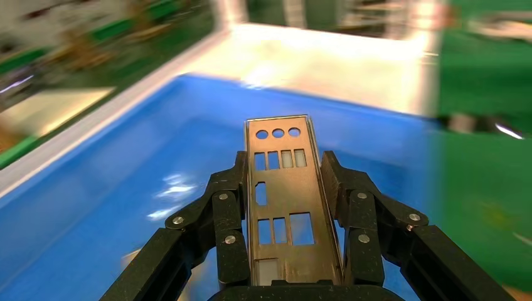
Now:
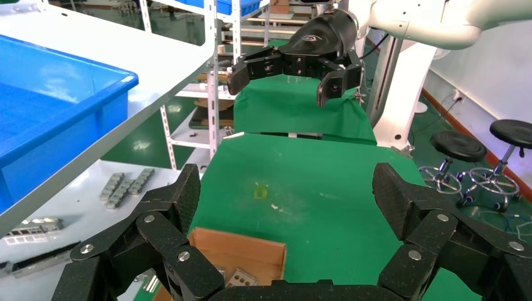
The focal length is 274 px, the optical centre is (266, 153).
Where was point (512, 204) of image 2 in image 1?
out of view
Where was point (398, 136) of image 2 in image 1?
out of view
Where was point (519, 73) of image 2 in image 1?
out of view
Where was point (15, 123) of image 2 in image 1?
hidden
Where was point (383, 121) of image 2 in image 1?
out of view
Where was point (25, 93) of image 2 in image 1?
hidden
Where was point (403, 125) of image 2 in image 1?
out of view
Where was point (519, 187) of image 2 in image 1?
out of view
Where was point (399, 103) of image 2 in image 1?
out of view
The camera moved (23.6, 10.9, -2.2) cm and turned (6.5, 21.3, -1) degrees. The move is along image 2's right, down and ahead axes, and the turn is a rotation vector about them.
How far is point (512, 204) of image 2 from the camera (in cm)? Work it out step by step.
Match in image 1: out of view, so can't triangulate
Depth ≈ 212.0 cm
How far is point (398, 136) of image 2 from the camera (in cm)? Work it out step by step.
Match in image 1: out of view, so can't triangulate
Depth ≈ 201.3 cm
